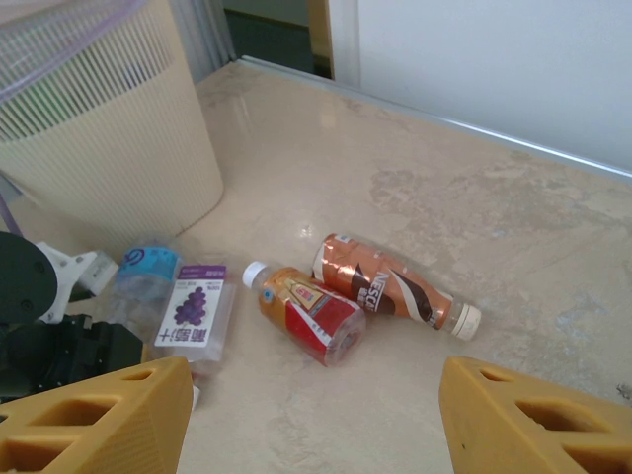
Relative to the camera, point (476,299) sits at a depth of 40.0 centimetres.
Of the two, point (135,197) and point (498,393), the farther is point (135,197).
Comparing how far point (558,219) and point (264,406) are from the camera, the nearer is point (264,406).
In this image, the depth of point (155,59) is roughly 36.4 centimetres.
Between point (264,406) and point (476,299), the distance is 23.6 centimetres.
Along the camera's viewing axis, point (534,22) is 51.2 centimetres out.
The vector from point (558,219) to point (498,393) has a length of 46.0 centimetres.
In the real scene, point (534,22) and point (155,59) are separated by 48.1 centimetres, point to point.
